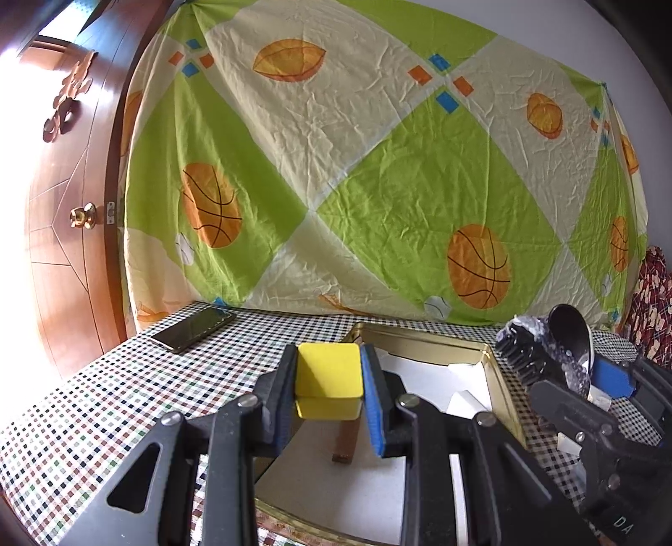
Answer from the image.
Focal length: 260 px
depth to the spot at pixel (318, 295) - 0.48 m
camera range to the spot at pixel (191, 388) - 0.25 m
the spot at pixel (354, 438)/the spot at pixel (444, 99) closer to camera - the spot at pixel (354, 438)
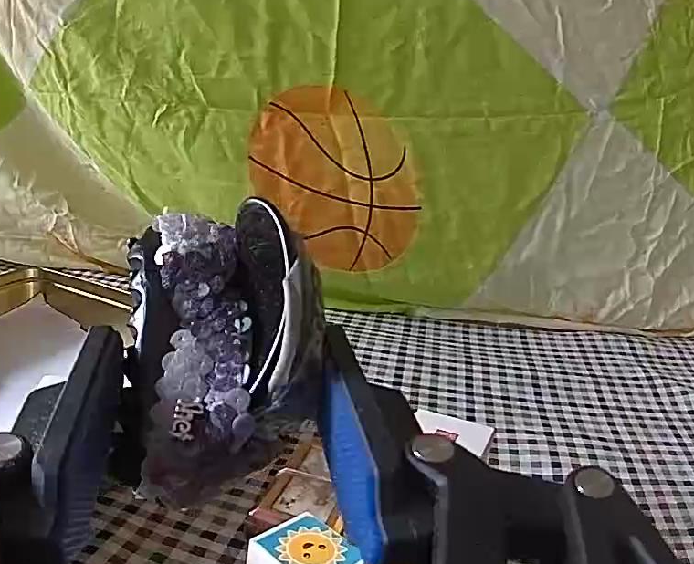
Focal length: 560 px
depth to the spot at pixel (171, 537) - 0.23 m
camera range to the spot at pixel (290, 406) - 0.10 m
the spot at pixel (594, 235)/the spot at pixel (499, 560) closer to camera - the spot at pixel (499, 560)
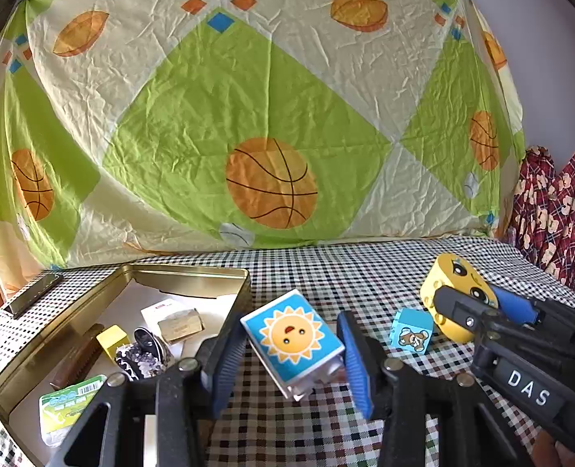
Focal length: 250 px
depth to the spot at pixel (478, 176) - 0.48 m
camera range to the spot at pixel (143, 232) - 0.42 m
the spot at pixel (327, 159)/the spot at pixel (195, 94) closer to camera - the spot at pixel (195, 94)
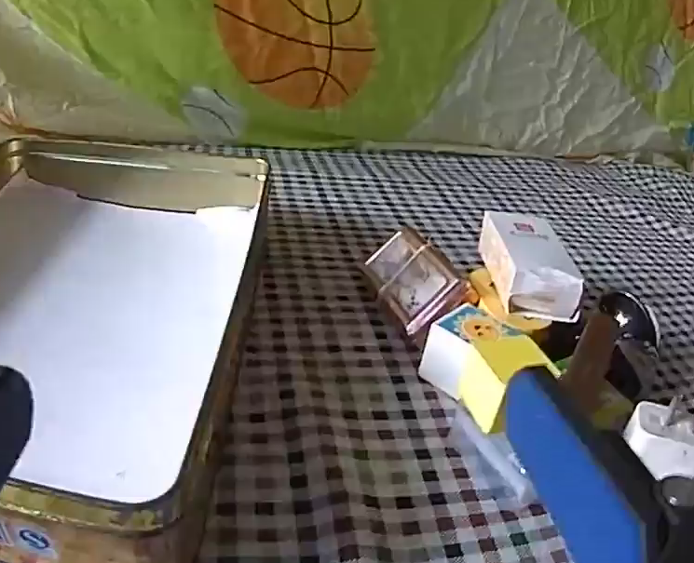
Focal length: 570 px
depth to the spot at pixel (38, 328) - 0.25 m
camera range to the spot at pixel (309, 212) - 0.44 m
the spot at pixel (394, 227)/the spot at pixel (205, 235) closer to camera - the spot at pixel (205, 235)
